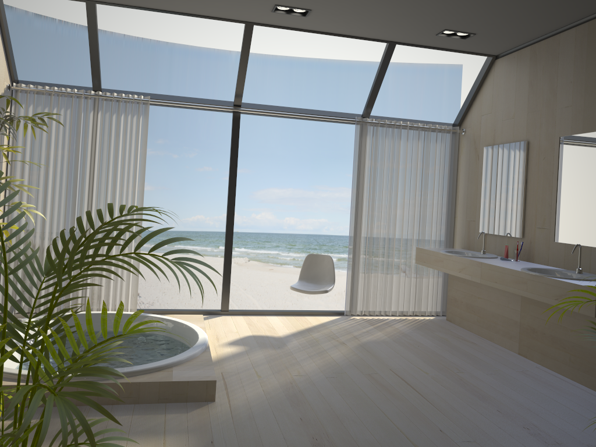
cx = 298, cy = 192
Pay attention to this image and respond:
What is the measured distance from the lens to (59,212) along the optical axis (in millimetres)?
4710

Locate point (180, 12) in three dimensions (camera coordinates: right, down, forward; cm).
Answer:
(-101, -155, 444)

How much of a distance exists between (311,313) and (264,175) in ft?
34.2

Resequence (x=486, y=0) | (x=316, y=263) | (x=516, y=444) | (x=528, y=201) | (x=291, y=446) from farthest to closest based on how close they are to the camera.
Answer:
(x=316, y=263)
(x=528, y=201)
(x=486, y=0)
(x=516, y=444)
(x=291, y=446)

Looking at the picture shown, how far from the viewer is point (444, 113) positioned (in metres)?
15.5

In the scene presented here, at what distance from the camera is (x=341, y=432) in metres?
2.71

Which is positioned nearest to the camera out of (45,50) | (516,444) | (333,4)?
(516,444)

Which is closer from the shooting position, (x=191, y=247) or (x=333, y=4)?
(x=333, y=4)

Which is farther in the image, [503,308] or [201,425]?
[503,308]

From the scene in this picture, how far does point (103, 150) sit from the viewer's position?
483 cm

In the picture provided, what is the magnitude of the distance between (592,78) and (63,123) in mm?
4513

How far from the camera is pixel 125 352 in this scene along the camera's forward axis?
3.76 metres

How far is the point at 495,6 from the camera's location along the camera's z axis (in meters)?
3.90

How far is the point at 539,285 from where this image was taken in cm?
359

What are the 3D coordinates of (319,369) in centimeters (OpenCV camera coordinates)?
(15, 127, 369)

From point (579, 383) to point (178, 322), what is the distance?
120 inches

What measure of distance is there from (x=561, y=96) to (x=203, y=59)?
12479mm

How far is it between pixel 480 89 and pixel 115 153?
3748mm

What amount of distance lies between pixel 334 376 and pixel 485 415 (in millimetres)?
1004

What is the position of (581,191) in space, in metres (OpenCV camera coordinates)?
(2.19, -0.01, 3.98)

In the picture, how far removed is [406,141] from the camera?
5.50 m

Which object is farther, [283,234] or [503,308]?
[283,234]

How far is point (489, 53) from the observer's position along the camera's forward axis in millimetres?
5080
